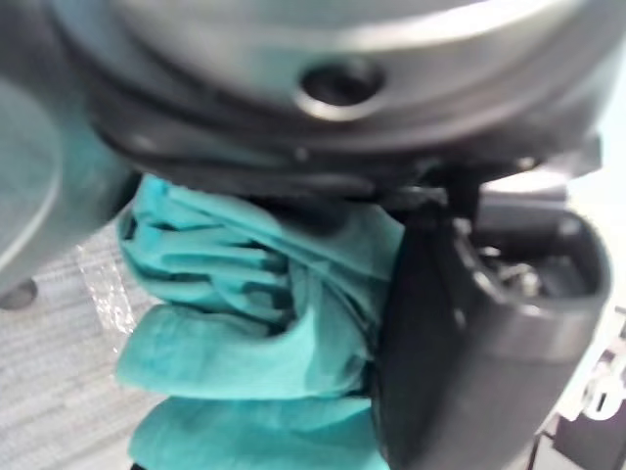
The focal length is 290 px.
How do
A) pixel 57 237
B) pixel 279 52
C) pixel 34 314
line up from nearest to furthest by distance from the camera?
pixel 279 52, pixel 57 237, pixel 34 314

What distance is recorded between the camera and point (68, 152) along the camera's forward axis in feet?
0.240

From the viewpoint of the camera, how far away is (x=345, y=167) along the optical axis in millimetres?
53

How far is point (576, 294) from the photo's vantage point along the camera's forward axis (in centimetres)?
4.5

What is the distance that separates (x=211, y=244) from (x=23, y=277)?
0.090m

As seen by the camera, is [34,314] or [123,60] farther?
[34,314]

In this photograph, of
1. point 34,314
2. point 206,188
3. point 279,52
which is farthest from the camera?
point 34,314

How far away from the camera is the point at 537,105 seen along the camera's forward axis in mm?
44

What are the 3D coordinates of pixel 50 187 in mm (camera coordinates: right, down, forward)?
(-76, -17, 79)

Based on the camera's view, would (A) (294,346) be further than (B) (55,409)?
No

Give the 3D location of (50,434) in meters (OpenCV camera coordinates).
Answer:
(-0.570, 0.377, 0.585)

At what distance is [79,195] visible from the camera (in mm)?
85

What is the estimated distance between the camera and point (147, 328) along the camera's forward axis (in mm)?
81

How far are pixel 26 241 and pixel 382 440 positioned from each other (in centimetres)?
12.0

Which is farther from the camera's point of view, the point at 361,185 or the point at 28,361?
the point at 28,361

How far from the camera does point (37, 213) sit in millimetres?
84

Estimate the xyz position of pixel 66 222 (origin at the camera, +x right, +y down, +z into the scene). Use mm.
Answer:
(-83, -9, 92)

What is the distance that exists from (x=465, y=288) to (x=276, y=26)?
0.160ft

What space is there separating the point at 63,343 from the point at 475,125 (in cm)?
75.2

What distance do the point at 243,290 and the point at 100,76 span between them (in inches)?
2.05

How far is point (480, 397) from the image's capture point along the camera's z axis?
0.050 m

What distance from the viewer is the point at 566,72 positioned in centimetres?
4.2

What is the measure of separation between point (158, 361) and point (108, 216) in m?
0.058
